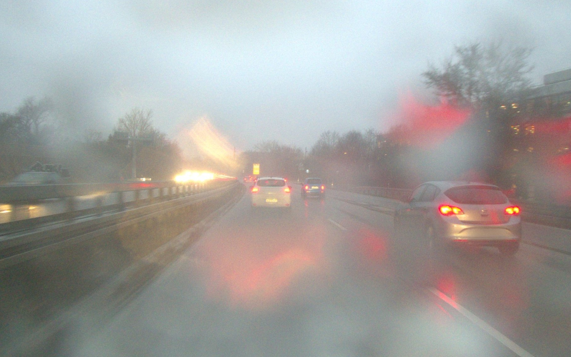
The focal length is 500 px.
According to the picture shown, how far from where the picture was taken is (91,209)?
944 cm

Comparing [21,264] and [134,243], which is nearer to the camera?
[21,264]

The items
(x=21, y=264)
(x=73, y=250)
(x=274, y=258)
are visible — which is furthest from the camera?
(x=274, y=258)

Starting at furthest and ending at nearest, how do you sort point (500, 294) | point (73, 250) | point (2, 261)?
point (500, 294), point (73, 250), point (2, 261)

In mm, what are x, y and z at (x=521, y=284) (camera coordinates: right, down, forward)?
(3694, 1578, 7845)

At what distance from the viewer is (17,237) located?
20.1 feet

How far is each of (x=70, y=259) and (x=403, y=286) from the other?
5.14m

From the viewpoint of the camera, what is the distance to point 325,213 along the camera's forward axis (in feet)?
119

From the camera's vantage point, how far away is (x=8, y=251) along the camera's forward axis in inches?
202

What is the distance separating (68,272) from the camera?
793 centimetres

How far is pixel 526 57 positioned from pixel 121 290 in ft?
91.8

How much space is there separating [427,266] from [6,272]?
6718 millimetres

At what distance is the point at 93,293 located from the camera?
6261 mm

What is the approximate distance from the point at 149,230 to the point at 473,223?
799 centimetres

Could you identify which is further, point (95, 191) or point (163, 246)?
point (163, 246)

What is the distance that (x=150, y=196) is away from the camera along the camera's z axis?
13.3m

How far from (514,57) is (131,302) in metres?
27.6

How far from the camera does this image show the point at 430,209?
30.6ft

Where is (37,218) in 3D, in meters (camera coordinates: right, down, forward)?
(-3.27, 0.51, 6.62)

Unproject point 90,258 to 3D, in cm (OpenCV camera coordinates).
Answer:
(-331, 130, 854)

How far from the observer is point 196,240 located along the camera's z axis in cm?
1212

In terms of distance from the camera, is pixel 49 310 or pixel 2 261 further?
pixel 49 310

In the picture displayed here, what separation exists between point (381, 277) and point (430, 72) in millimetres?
23938
